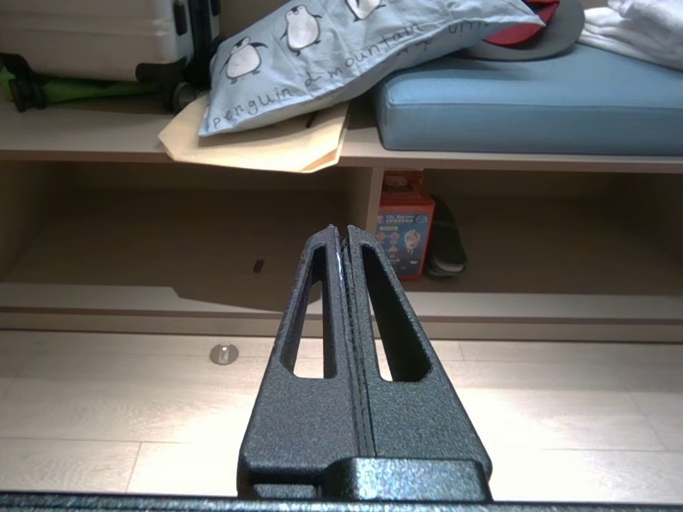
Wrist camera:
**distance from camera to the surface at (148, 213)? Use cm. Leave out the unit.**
118.3

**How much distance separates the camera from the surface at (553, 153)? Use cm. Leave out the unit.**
78.9

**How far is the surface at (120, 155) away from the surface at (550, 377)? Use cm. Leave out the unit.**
89.8

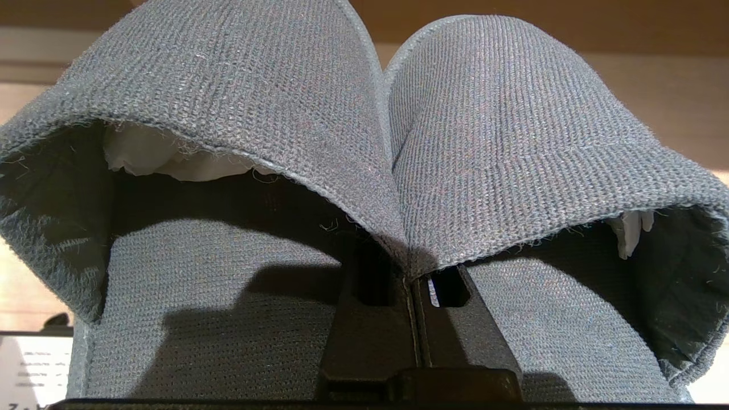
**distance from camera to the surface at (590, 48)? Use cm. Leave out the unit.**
75.9

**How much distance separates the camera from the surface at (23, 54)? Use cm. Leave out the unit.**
66.9

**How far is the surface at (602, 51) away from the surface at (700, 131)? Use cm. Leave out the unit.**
24.2

